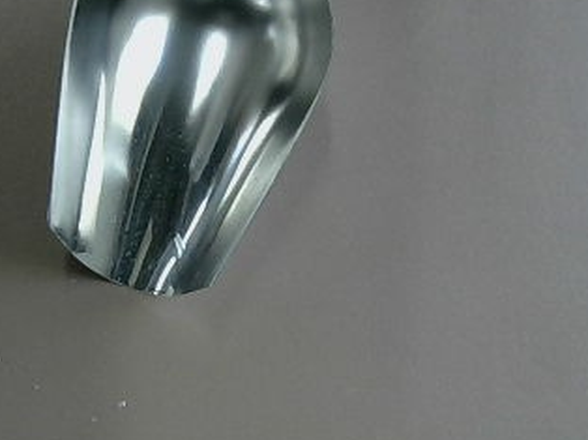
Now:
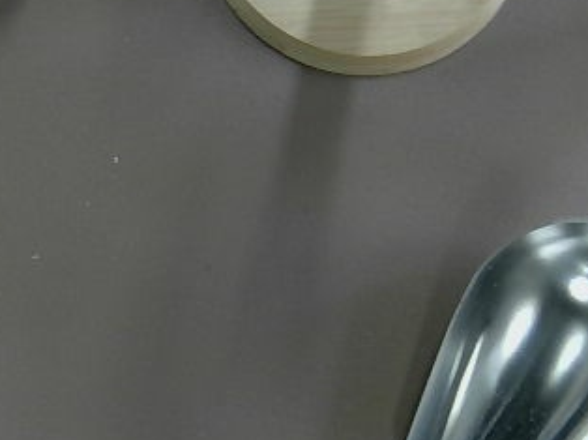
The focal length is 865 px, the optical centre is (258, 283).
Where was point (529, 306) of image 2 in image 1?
[159, 20]
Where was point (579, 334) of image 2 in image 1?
[213, 40]
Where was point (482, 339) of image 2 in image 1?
[106, 65]
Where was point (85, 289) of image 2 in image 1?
out of view
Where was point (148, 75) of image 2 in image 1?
out of view
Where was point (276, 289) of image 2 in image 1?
out of view
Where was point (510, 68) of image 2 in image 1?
out of view
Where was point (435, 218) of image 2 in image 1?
out of view
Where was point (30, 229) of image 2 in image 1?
out of view
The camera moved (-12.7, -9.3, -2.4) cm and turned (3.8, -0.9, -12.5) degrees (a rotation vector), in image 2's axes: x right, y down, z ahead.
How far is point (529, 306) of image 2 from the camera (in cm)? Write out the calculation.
Same point in image 1: (159, 20)
Lens distortion: small
With the camera's turn undone = (159, 20) rotated by (-3.8, 0.9, 12.5) degrees = (226, 68)
Disparity in x = 226 - 529 = -303 px
Pixels from centre = 226 - 258 = -32 px
Depth = (focal length × move right - pixels from centre × move ahead) / disparity = (865 × (-12.7) - (-32) × (-2.4)) / (-303) = (-10985.5 - 76.8) / (-303) = -11062.3 / (-303) = 36.5 cm
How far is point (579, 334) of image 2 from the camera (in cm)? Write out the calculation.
Same point in image 1: (213, 40)
Lens distortion: small
With the camera's turn undone = (213, 40) rotated by (-3.8, 0.9, 12.5) degrees = (274, 98)
Disparity in x = 274 - 579 = -305 px
Pixels from centre = 274 - 258 = 16 px
Depth = (focal length × move right - pixels from centre × move ahead) / disparity = (865 × (-12.7) - 16 × (-2.4)) / (-305) = (-10985.5 - (-38.4)) / (-305) = -10947.1 / (-305) = 35.9 cm
